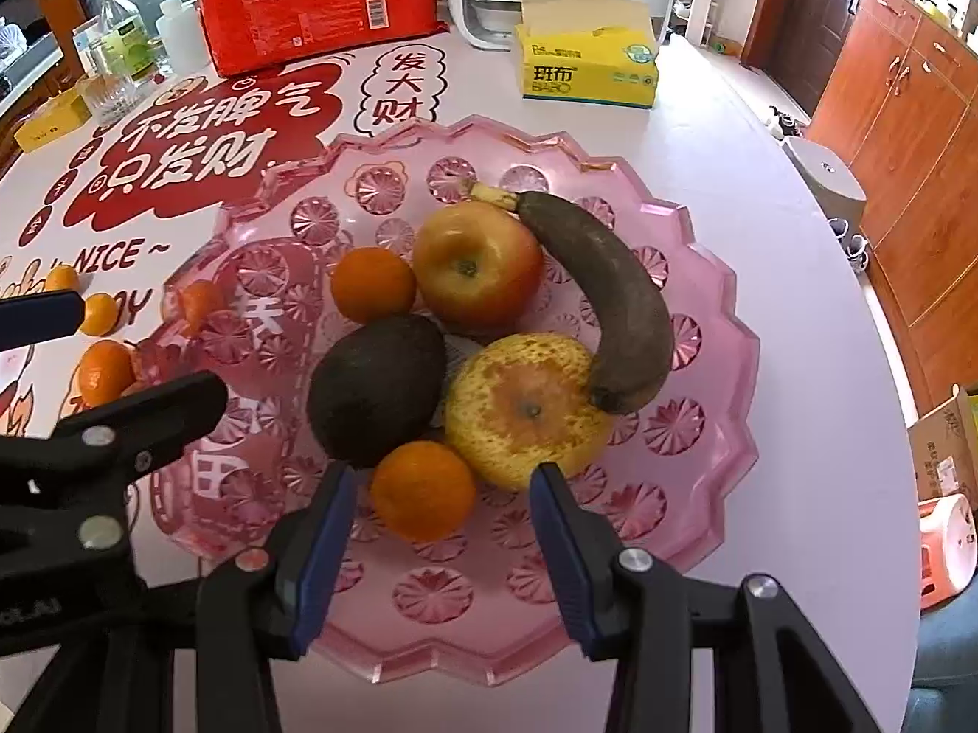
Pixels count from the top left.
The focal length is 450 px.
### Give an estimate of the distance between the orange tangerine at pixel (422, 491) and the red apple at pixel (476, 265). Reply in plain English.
My estimate is 10.3cm.

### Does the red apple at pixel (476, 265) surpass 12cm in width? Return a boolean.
false

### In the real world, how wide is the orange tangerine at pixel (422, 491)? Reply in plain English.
It measures about 3.8cm.

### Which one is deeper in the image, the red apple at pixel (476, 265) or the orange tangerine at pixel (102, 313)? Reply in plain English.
The orange tangerine is more distant.

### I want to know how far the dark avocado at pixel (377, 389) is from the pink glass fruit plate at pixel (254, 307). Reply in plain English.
Roughly 9.1cm in a straight line.

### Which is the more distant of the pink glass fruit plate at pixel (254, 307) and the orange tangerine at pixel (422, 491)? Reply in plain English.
Farther: the pink glass fruit plate

